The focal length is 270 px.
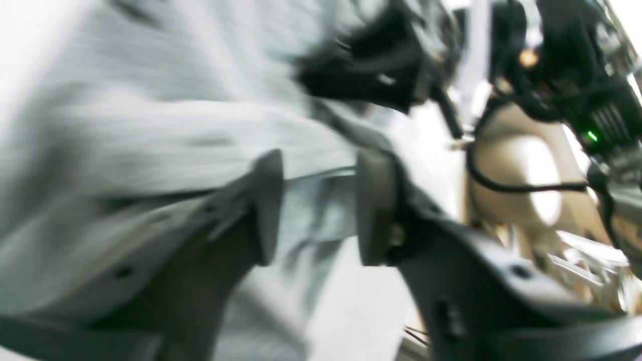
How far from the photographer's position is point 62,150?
0.128 metres

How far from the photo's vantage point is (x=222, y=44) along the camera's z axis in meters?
0.168

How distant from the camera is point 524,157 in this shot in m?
1.538

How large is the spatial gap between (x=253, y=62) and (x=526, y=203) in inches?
74.26

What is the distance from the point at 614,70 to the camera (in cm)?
19.1

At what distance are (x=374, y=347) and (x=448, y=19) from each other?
27.0 cm

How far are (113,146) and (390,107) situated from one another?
6.76 inches

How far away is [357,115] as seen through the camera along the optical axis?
0.738 feet

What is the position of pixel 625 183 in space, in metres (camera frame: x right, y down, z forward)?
(0.242, 0.000, 0.215)

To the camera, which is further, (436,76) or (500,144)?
(500,144)

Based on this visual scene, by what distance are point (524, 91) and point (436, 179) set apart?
130mm

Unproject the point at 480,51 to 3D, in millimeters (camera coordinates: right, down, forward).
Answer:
(99, -85, 174)

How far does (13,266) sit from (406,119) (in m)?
0.289

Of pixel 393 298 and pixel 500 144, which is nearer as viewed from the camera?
pixel 393 298

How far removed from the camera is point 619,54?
0.190m

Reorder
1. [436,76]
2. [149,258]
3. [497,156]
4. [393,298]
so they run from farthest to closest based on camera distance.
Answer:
1. [497,156]
2. [393,298]
3. [436,76]
4. [149,258]

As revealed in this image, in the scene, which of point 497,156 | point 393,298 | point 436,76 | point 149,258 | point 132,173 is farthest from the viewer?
point 497,156

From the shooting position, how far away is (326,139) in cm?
16.1

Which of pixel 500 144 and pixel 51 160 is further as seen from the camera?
pixel 500 144

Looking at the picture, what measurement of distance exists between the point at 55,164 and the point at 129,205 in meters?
0.045

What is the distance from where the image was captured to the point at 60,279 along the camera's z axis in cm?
11.9

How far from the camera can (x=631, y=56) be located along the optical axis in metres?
0.189

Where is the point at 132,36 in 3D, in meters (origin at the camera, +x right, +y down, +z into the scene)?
(-0.103, -0.078, 0.144)
